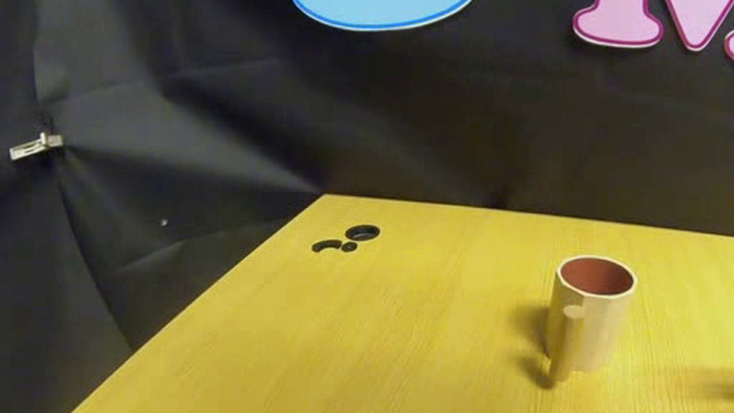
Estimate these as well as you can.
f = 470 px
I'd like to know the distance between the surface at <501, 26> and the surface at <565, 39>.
0.087 meters
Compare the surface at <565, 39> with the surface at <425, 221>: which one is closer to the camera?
the surface at <565, 39>
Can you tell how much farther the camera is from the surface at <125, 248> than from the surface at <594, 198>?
0.118 meters
